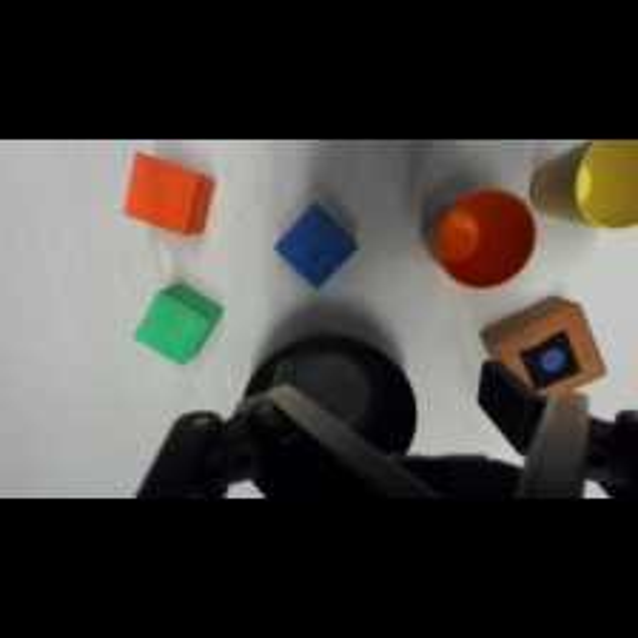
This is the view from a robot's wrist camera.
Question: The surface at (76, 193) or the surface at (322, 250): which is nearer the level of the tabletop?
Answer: the surface at (76, 193)

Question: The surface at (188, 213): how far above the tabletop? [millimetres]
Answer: approx. 48 millimeters

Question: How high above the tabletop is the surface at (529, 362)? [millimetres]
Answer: approx. 44 millimeters

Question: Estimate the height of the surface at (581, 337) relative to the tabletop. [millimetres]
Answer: approx. 46 millimeters

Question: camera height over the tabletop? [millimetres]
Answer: approx. 363 millimeters

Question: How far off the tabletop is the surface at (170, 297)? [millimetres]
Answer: approx. 44 millimeters

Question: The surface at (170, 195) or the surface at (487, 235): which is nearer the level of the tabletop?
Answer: the surface at (487, 235)

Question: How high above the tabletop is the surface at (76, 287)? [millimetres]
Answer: approx. 0 millimeters

